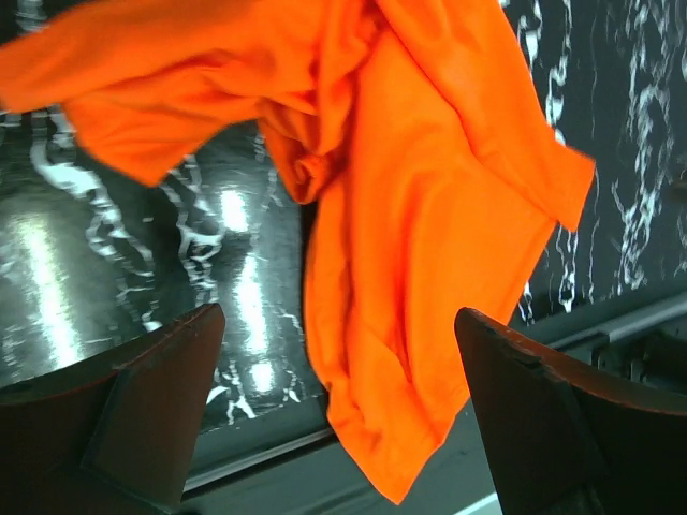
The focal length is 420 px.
I need to move sideways to line up with the orange cloth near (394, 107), and the move is 3 centimetres to the right.
Depth-wise, along the approach, the orange cloth lies in front of the fingers by 16 centimetres.
